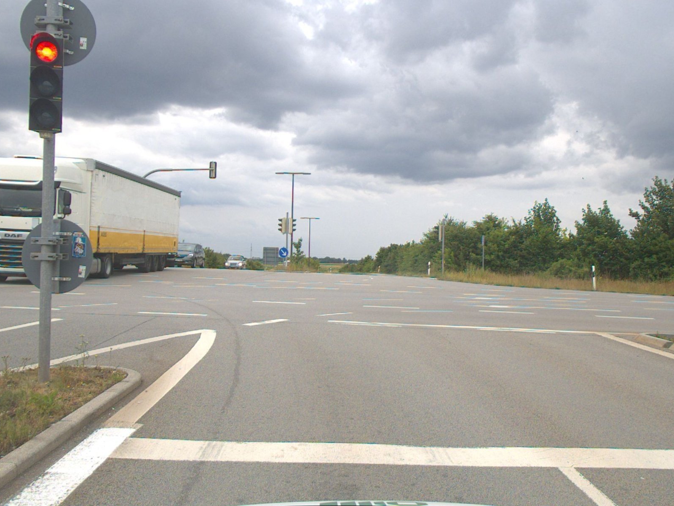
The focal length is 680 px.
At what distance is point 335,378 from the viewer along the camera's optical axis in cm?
801

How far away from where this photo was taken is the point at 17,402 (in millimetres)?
6024

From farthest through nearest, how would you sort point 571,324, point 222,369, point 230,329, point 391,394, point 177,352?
point 571,324 > point 230,329 > point 177,352 > point 222,369 > point 391,394

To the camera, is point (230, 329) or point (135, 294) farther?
point (135, 294)

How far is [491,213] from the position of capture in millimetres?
50946

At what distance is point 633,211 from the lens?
145 feet

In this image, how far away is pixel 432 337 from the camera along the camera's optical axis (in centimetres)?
1222

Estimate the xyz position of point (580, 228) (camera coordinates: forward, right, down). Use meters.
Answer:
(45.56, 16.30, -1.56)

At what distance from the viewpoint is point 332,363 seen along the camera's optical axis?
9015 millimetres

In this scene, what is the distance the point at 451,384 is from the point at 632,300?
18075mm

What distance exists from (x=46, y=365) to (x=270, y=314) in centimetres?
683

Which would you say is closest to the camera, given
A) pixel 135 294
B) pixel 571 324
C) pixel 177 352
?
pixel 177 352

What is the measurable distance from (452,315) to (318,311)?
3.17m

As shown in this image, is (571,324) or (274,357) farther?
(571,324)

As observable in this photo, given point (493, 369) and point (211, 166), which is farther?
point (211, 166)

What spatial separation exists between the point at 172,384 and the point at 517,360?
505 cm

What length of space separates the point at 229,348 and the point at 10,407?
15.6 feet

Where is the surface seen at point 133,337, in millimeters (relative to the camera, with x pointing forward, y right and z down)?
(10688, -3191, 1260)

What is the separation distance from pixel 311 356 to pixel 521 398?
326cm

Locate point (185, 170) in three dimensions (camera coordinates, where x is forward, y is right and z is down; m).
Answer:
(43.90, -9.81, -5.08)

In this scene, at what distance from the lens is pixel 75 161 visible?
75.9ft

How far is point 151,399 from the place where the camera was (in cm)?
669

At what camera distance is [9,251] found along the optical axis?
21141mm
